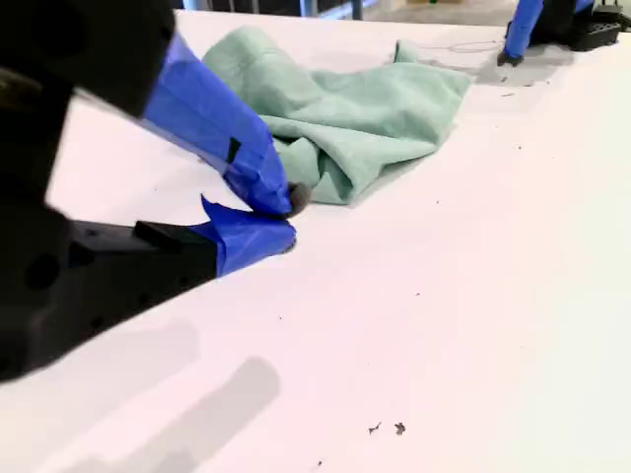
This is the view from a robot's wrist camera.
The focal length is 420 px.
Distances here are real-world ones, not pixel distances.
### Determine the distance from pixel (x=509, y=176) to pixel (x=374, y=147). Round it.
0.07 m.

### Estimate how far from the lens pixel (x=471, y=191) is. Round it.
0.21 m.

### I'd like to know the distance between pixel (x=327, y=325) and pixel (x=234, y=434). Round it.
0.05 m.

